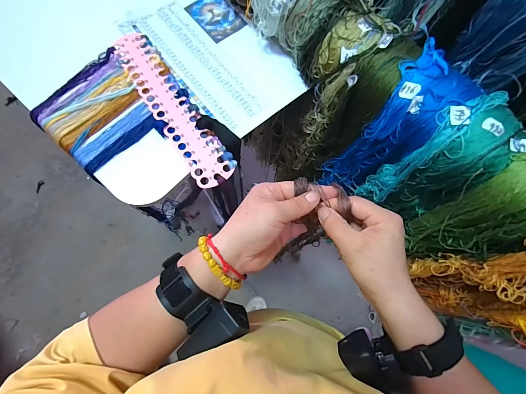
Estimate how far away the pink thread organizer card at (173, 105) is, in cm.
42.6
